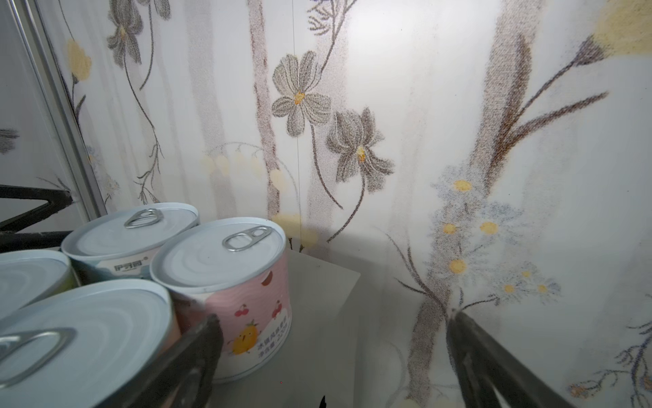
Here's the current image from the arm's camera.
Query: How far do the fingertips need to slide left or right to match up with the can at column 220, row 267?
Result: 62 mm to the left
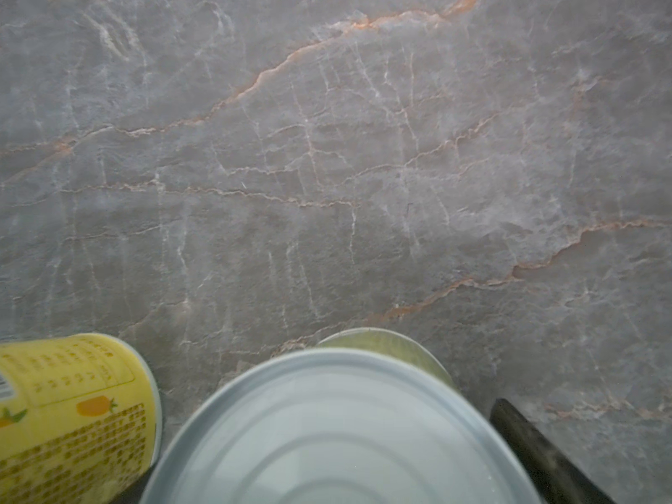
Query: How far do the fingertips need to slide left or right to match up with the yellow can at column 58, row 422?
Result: 92 mm to the left
